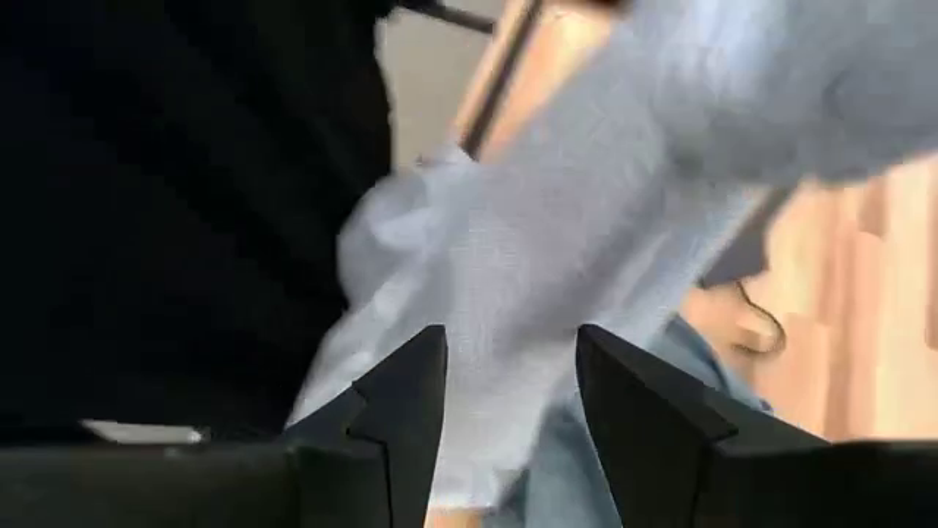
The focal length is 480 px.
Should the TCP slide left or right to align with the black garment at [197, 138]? left
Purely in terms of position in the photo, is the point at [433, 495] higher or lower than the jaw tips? lower
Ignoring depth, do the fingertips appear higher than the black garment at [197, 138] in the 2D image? no
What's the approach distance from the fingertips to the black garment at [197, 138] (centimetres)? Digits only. 18.6
